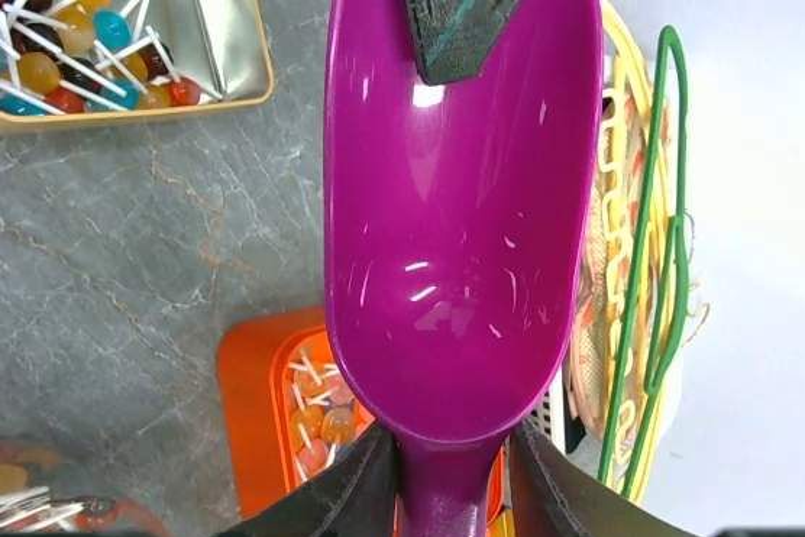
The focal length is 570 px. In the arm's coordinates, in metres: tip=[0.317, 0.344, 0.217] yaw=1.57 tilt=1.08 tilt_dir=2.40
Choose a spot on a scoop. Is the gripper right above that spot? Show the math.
Scoop: at (458, 181)
Spot straight below the gripper: (130, 353)
Gap right in the picture ≈ -0.004 m
Gap up in the picture ≈ 0.062 m
Picture right, in the arm's axes = (cos(yaw), sin(yaw)) = (cos(1.57), sin(1.57)) = (0.001, 1.000)
Picture up, in the arm's axes = (-sin(yaw), cos(yaw)) = (-1.000, 0.001)
Move = gap right · picture right + gap up · picture up = -0.004 · (0.001, 1.000) + 0.062 · (-1.000, 0.001) = (-0.062, -0.004) m
Goal = tip + move = (0.317, 0.344) + (-0.062, -0.004) = (0.255, 0.340) m
Length of the move = √((-0.062)² + (-0.004)²) = 0.062 m
Lined up (within 0.02 m)? 0.062 ≥ 0.02, so no
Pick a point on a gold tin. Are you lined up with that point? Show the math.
Gold tin: at (213, 36)
Spot straight below the gripper: (130, 353)
Gap right in the picture ≈ 0.051 m
Gap up in the picture ≈ 0.156 m
Picture right, in the arm's axes = (cos(yaw), sin(yaw)) = (cos(1.57), sin(1.57)) = (0.001, 1.000)
Picture up, in the arm's axes = (-sin(yaw), cos(yaw)) = (-1.000, 0.001)
Move = gap right · picture right + gap up · picture up = 0.051 · (0.001, 1.000) + 0.156 · (-1.000, 0.001) = (-0.156, 0.051) m
Goal = tip + move = (0.317, 0.344) + (-0.156, 0.051) = (0.161, 0.395) m
Length of the move = √((-0.156)² + 0.051²) = 0.164 m
Lined up (within 0.02 m)? 0.164 ≥ 0.02, so no
